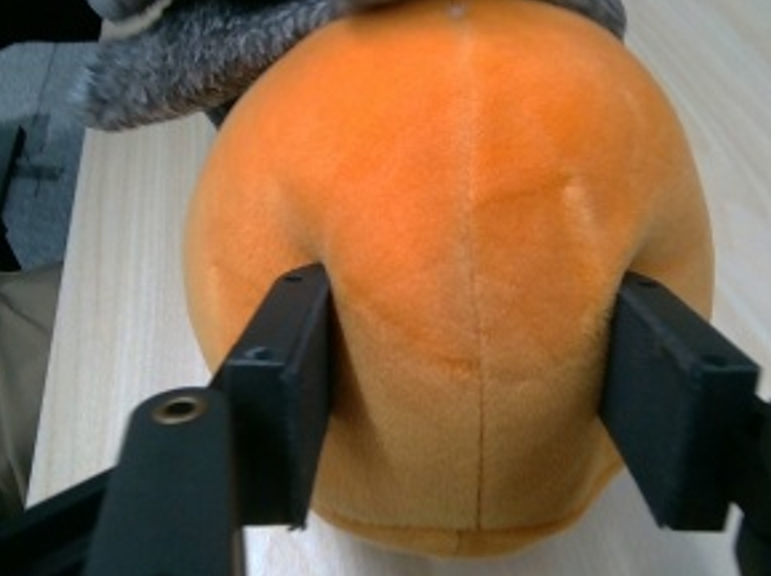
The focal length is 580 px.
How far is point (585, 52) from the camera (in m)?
0.09
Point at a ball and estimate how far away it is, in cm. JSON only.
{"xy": [468, 185], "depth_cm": 8.3}
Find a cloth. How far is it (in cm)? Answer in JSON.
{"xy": [201, 25], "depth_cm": 13.8}
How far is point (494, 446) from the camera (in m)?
0.09
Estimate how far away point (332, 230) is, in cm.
8.8
